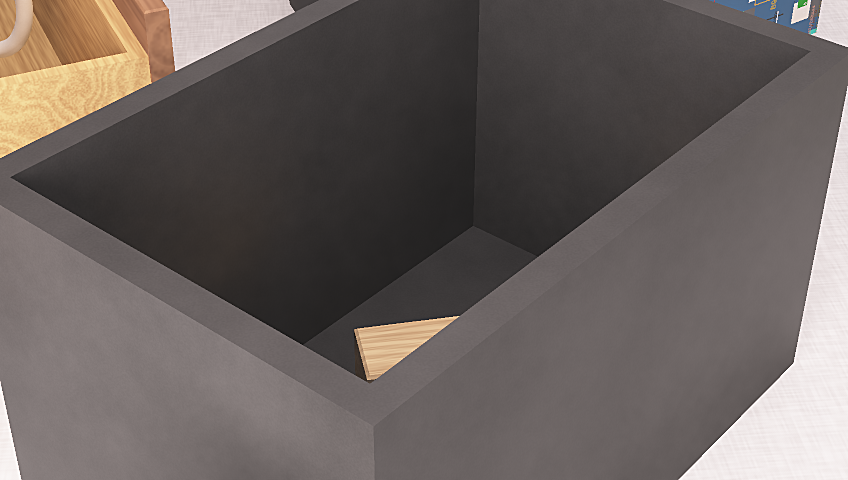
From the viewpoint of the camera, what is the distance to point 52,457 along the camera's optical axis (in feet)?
1.92

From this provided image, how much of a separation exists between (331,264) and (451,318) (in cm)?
7.0

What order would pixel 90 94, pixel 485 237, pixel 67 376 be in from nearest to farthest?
pixel 67 376
pixel 90 94
pixel 485 237

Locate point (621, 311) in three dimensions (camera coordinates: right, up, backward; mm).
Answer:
(71, -26, -531)

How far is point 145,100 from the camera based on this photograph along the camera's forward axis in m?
0.58

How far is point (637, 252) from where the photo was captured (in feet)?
1.71

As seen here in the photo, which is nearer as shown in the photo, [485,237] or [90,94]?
[90,94]

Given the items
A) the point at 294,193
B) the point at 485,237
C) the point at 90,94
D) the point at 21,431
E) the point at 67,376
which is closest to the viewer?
the point at 67,376

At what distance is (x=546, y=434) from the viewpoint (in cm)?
52.1

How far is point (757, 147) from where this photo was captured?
0.57 m

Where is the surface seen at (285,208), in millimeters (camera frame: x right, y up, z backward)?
(-62, 14, -665)

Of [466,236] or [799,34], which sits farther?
[466,236]

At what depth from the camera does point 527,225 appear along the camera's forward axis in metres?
0.77

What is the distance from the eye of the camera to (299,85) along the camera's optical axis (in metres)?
0.64

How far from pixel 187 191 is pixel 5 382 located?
10.5 centimetres

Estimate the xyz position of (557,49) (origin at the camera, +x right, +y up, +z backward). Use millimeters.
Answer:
(63, 91, -703)

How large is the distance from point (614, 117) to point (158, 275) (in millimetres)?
286

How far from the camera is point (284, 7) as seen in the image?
1017mm

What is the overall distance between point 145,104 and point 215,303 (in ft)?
0.43

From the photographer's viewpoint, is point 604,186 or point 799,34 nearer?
point 799,34

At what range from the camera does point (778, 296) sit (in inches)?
25.88

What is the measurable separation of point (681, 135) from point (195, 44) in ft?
1.34
